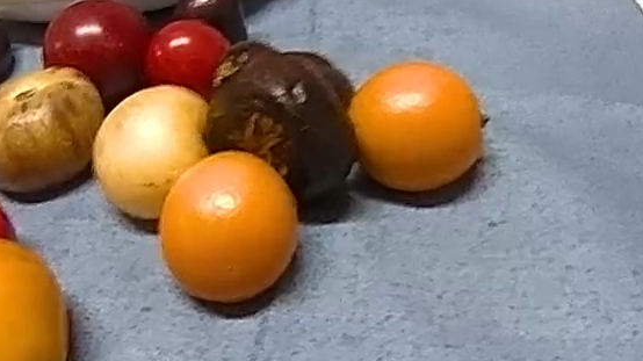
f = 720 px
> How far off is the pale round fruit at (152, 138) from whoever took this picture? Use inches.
Maybe 7.5 inches.
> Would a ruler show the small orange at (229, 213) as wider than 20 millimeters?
yep
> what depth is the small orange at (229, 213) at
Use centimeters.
I'd estimate 16.6 centimeters.
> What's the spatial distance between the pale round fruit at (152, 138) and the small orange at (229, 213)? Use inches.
That's roughly 1.6 inches.
